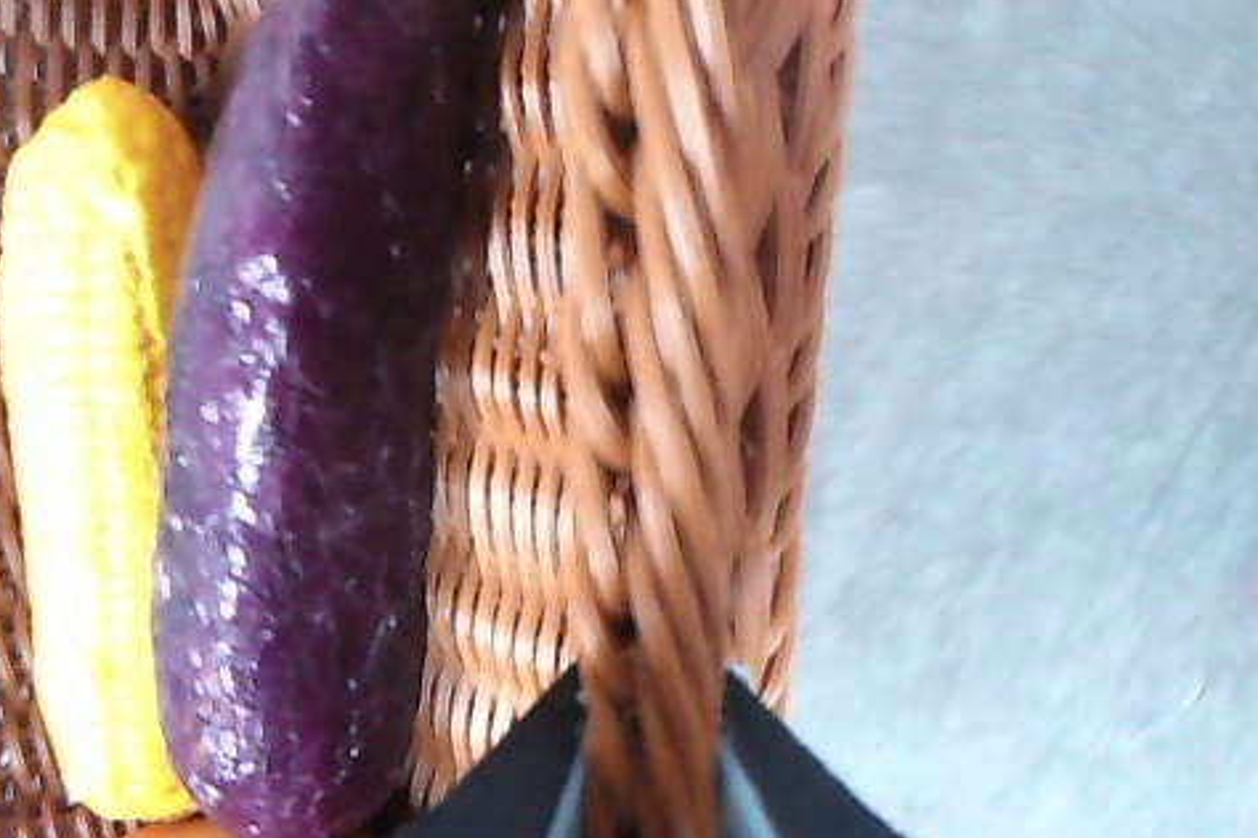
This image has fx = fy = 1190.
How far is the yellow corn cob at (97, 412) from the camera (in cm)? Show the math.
Real span ≈ 12.8 cm
Edges: (94, 815), (100, 78)
Span in the image = √((100 - 94)² + (815 - 78)²) = 737 px
Depth = focal length × real span / span in the image = 1190 × 12.8 / 737 = 20.7 cm
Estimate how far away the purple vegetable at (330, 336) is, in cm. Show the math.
Real span ≈ 3.8 cm
Edges: (172, 320), (436, 348)
Span in the image = √((436 - 172)² + (348 - 320)²) = 265 px
Depth = focal length × real span / span in the image = 1190 × 3.8 / 265 = 17.1 cm
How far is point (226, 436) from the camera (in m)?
0.17
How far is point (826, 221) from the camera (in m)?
0.13
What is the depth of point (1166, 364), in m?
0.26
